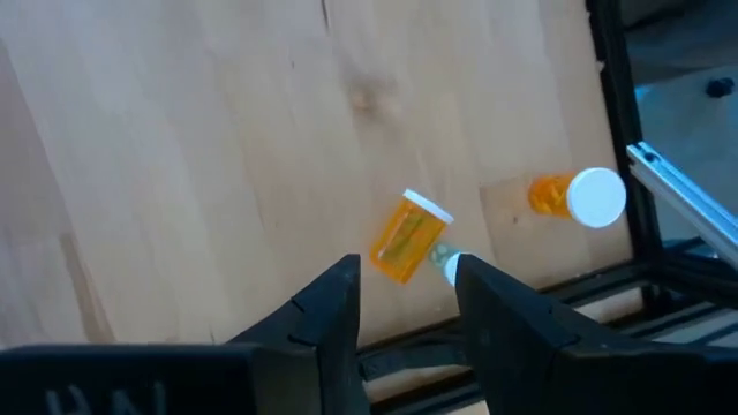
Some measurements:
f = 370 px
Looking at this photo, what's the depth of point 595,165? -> It's roughly 350 millimetres from the lens.
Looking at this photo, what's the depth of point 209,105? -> It's roughly 298 millimetres from the lens.
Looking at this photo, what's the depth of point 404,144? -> It's roughly 322 millimetres from the lens.
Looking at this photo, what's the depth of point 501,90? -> It's roughly 332 millimetres from the lens.
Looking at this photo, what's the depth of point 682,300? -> It's roughly 338 millimetres from the lens.
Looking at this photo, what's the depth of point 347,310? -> It's roughly 83 millimetres from the lens.
